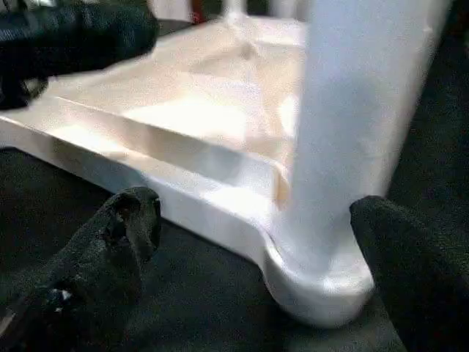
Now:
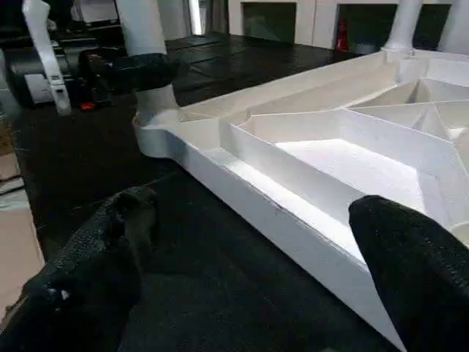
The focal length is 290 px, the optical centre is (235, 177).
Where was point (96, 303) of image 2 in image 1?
on the gripper
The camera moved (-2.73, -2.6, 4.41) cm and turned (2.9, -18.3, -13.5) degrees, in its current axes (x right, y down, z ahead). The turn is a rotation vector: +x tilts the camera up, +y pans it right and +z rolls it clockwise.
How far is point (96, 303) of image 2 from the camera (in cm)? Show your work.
Match in image 1: it moves with the camera, so can't triangulate
Depth by eye ≈ 6.8 cm
